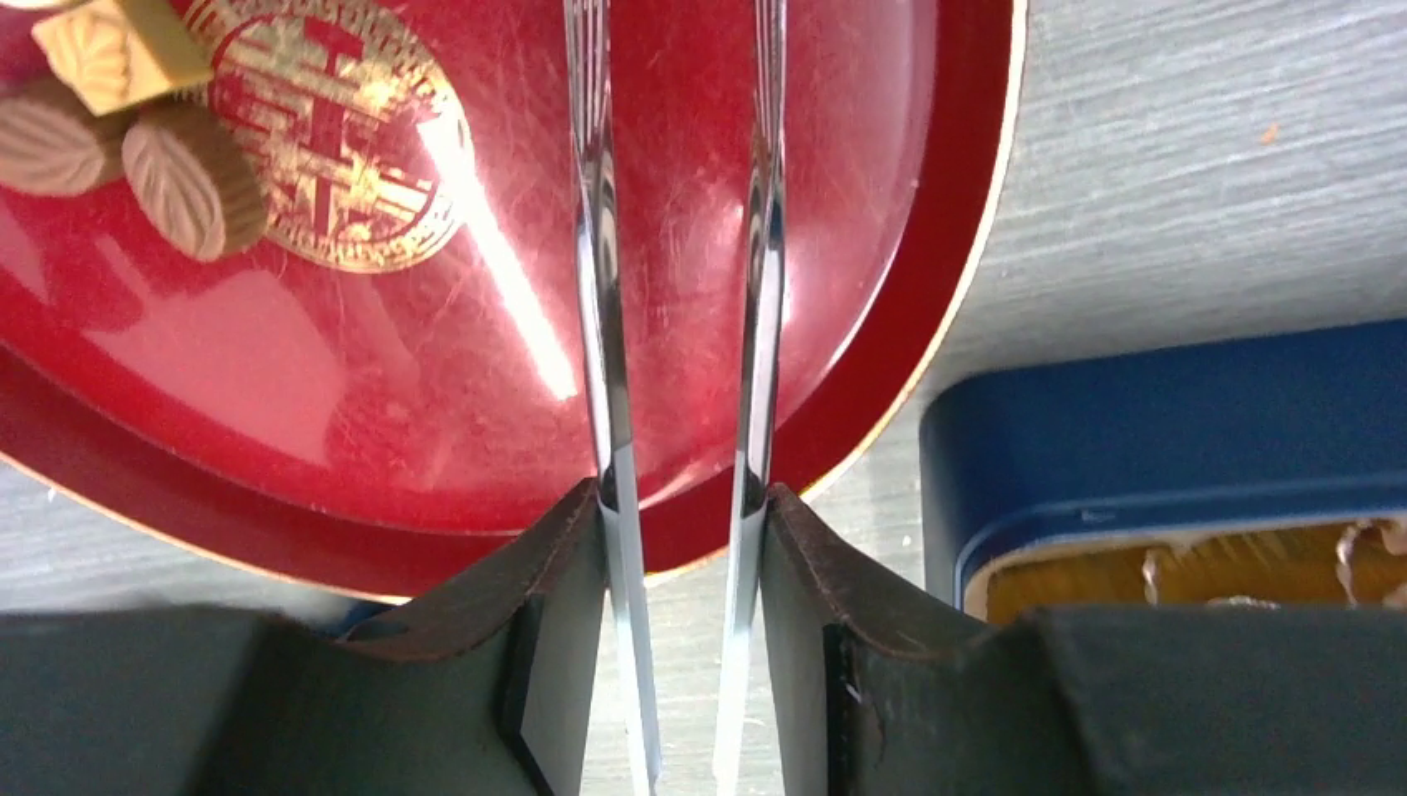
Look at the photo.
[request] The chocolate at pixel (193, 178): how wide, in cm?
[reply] 2.6
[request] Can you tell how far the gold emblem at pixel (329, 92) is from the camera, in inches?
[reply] 6.4
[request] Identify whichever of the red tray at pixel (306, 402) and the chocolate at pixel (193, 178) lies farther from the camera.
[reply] red tray
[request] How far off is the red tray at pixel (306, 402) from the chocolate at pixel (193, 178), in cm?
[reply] 8.1
